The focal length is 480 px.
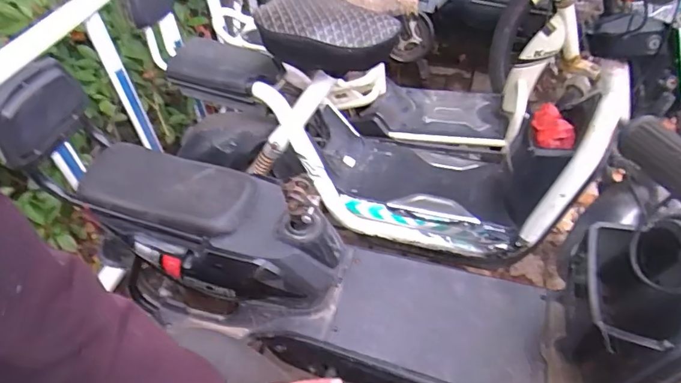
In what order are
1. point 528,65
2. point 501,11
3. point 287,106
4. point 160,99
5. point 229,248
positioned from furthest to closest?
point 501,11 → point 160,99 → point 528,65 → point 287,106 → point 229,248

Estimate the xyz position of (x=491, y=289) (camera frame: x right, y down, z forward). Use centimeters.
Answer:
(30.8, 20.0, 98.2)

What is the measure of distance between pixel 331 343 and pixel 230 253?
0.881 ft

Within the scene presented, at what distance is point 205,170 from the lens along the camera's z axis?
91.6 centimetres

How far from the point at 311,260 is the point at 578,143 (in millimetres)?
584

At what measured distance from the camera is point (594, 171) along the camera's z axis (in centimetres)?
96.8

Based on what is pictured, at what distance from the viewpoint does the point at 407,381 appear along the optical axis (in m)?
0.900

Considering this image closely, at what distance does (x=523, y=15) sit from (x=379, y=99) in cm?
63.9

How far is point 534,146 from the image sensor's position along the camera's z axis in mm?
1007

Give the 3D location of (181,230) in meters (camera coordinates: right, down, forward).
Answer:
(-0.281, 0.068, 0.852)

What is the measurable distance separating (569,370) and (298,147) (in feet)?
2.408

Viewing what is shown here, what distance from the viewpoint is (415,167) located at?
1272 millimetres

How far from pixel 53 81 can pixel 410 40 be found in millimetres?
1208

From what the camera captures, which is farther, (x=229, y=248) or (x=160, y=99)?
(x=160, y=99)

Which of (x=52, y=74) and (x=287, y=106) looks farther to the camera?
(x=287, y=106)

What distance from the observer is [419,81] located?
76.25 inches

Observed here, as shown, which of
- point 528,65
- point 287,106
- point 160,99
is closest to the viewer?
point 287,106

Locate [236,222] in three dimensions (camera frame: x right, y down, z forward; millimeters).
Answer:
(-184, 54, 850)

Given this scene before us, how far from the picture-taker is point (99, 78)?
4.617 ft

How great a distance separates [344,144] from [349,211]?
8.44 inches

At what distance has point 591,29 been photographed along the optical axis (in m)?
0.890

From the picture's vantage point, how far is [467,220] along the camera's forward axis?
1.122 meters
